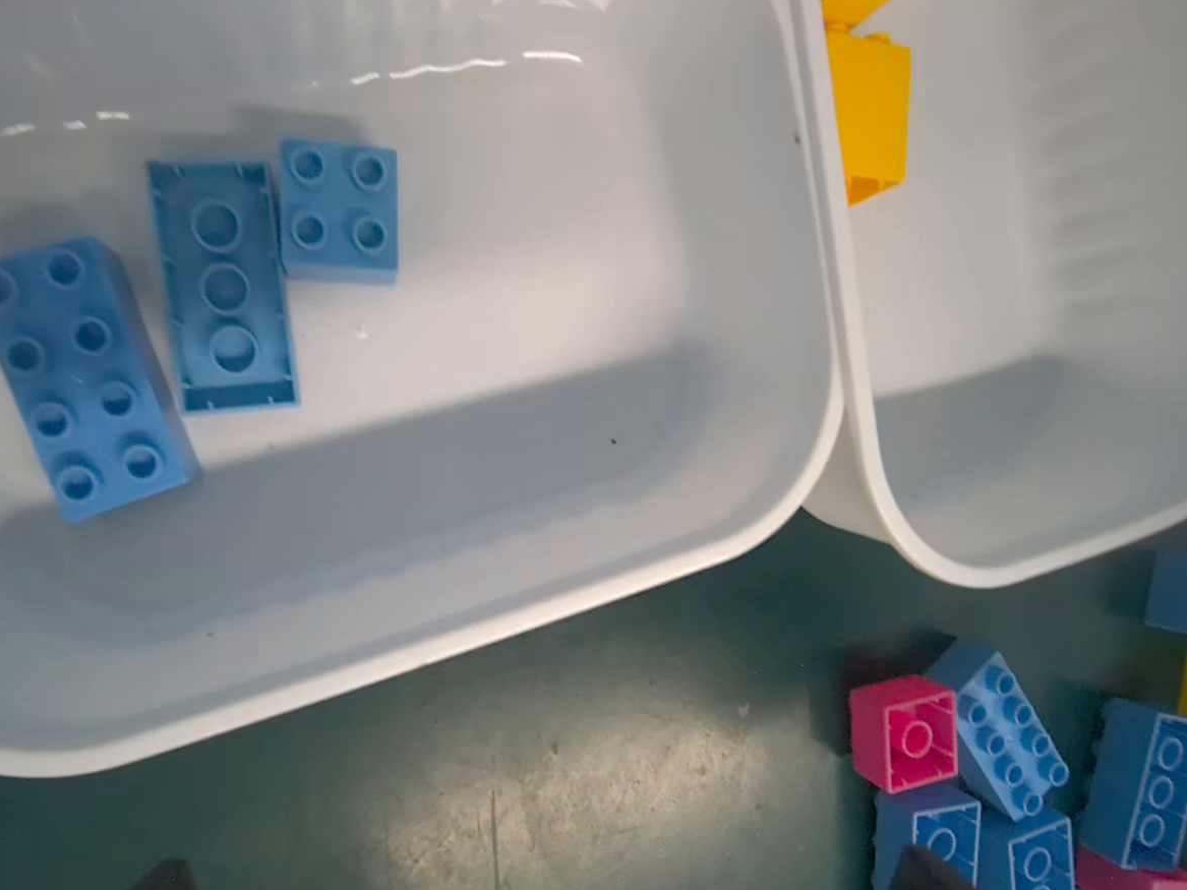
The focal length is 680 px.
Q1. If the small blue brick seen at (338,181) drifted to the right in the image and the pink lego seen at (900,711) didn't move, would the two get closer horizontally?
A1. yes

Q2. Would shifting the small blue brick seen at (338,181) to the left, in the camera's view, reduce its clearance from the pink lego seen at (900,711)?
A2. no

